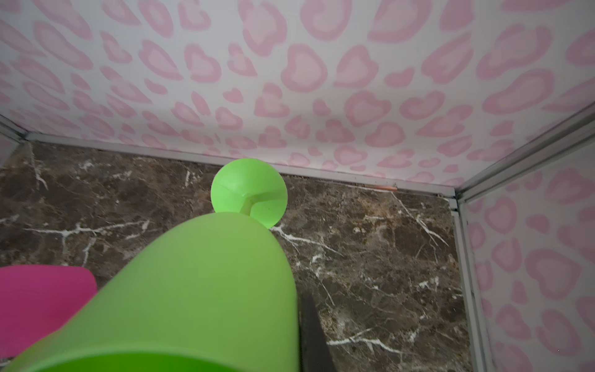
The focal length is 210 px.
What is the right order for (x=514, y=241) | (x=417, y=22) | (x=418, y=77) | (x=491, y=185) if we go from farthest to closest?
(x=491, y=185), (x=514, y=241), (x=418, y=77), (x=417, y=22)

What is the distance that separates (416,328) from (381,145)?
13.06 inches

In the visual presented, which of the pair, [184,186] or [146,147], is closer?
[184,186]

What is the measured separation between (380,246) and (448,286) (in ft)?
0.473

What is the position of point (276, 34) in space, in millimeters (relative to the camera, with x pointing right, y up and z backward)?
(-25, 185, -269)

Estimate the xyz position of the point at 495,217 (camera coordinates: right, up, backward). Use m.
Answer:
(0.424, -0.060, -0.440)

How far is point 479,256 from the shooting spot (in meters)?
0.470

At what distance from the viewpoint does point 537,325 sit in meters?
0.346

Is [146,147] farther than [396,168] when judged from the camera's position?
Yes

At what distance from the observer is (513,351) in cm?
37.7

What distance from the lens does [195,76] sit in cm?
34.4

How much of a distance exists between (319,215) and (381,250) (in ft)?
0.478

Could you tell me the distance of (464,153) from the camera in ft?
1.332

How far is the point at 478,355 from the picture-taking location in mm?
382

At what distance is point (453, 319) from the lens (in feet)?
1.290

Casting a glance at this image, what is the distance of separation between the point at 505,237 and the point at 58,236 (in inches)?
37.18

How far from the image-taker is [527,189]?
0.383m

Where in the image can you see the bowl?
(209, 290)
